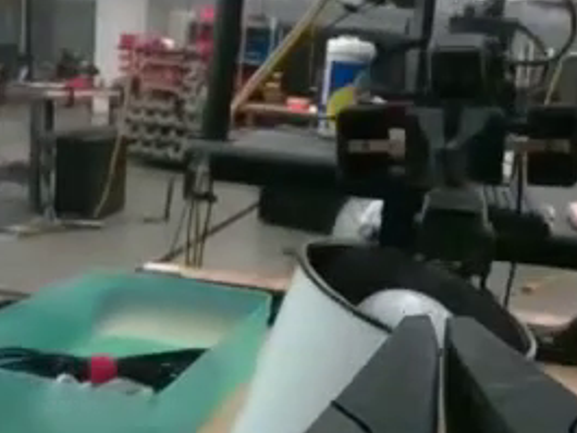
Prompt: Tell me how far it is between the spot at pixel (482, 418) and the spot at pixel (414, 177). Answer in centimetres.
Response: around 40.6 cm

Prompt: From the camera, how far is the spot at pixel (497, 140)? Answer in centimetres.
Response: around 46.4 cm

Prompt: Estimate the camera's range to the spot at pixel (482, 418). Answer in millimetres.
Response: around 77 mm

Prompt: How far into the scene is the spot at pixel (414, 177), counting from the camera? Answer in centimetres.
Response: around 47.5 cm

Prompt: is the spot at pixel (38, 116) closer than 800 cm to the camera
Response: yep

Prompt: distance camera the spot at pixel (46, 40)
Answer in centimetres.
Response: around 422.5 cm

